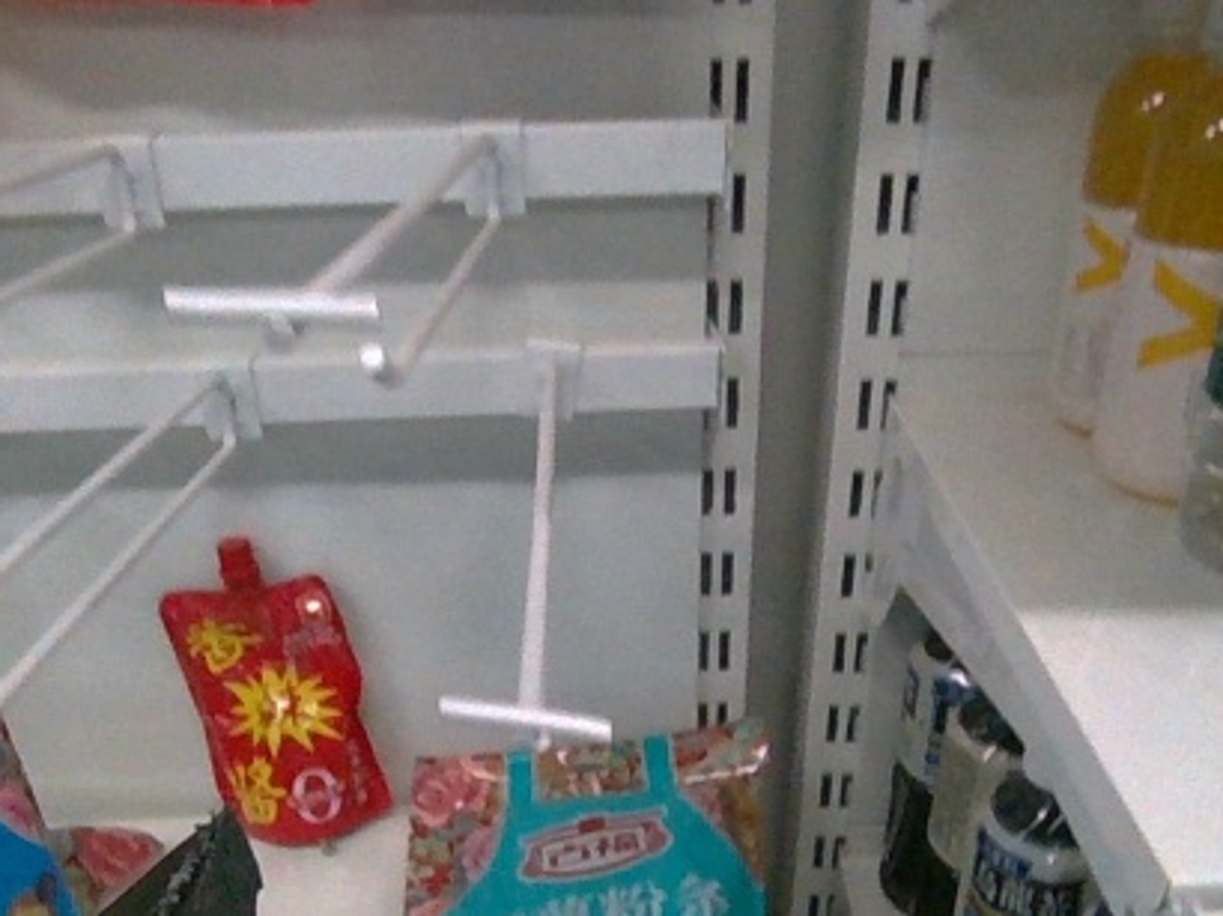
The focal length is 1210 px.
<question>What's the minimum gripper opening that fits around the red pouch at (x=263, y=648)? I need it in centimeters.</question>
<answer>8.9 cm</answer>
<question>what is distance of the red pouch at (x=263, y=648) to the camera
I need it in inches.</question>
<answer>25.0 in</answer>
